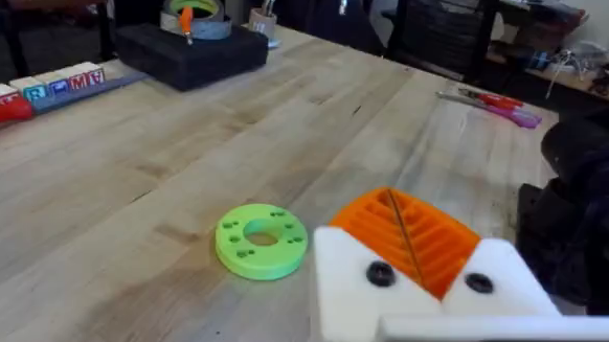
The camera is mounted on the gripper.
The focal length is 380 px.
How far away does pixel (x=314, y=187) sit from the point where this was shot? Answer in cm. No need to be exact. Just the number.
48
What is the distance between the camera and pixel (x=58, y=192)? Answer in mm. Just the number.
392
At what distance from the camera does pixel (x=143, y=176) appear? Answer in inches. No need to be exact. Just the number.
17
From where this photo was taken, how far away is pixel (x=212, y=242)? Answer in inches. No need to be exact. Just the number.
15
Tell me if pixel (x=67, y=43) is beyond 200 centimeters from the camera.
Yes.
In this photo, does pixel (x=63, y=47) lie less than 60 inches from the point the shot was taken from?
No.
